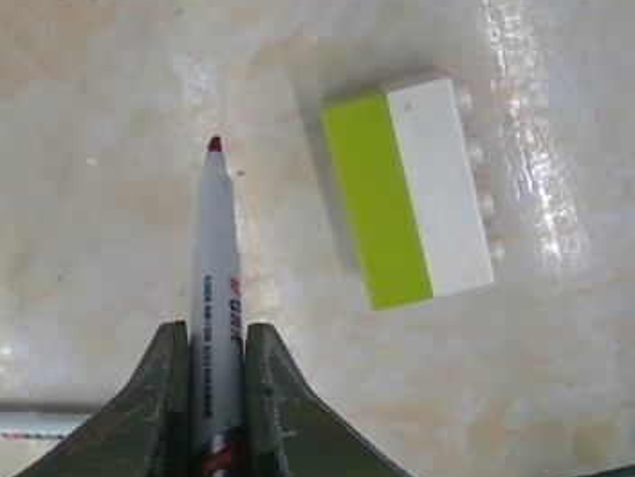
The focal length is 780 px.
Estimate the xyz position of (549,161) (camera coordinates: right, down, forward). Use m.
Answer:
(0.075, -0.025, 0.261)

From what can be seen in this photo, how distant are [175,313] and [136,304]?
1.5 cm

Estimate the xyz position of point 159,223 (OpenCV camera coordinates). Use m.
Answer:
(-0.055, -0.005, 0.268)

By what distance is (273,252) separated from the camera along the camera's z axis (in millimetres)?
271

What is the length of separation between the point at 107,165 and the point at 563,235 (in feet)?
0.51

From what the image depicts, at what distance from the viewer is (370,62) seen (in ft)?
0.83

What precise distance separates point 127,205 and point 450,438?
0.471 feet

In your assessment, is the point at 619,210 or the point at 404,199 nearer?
the point at 404,199

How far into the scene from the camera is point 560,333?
0.912 feet

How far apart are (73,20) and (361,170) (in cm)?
10.8

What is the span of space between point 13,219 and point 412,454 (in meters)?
0.17

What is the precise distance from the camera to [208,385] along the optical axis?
0.10 m

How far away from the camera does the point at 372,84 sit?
25.4 cm

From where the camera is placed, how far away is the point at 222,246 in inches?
6.04

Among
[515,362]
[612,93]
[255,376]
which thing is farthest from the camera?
[515,362]

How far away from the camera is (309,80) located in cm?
25.4

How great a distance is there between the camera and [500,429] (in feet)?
0.95

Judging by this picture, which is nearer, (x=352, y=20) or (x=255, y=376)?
(x=255, y=376)

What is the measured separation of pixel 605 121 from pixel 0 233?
0.21m

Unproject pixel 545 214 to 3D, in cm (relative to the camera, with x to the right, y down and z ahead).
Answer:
(7.5, -0.8, 26.6)

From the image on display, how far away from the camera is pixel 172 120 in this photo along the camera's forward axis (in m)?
0.26

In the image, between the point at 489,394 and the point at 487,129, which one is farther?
the point at 489,394

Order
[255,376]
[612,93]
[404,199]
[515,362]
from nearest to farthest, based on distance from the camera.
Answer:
[255,376] → [404,199] → [612,93] → [515,362]
